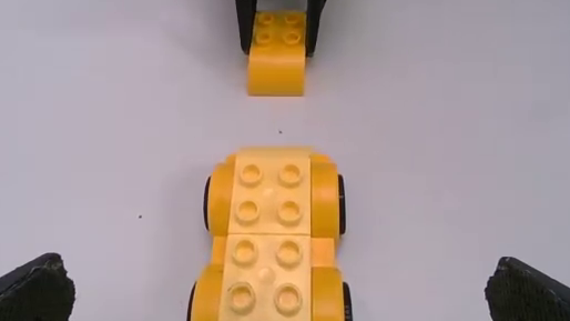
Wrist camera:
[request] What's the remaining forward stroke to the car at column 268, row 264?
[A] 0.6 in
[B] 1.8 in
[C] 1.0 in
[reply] B
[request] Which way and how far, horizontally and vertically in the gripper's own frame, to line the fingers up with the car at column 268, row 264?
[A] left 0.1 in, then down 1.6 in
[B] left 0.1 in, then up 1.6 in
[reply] A
